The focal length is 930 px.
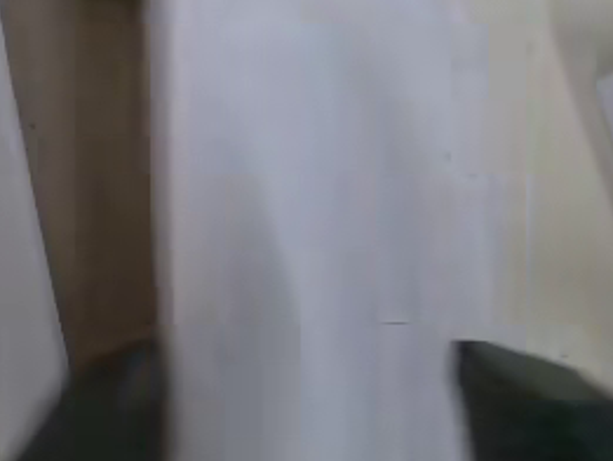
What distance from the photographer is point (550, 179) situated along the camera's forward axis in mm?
269

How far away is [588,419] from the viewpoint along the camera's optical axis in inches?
3.14

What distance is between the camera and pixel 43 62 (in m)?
0.145

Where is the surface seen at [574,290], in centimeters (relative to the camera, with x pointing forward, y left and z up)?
(26.3, -7.4, -1.7)

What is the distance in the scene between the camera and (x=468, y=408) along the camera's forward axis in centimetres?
10.1

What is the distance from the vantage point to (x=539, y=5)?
0.961 feet

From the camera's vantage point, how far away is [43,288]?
118 mm

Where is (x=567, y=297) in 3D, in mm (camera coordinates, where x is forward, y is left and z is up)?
(259, -71, -19)

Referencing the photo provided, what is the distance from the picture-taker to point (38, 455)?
8.4cm

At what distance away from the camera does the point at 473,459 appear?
102 mm

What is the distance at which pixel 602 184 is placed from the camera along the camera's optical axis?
0.961 ft
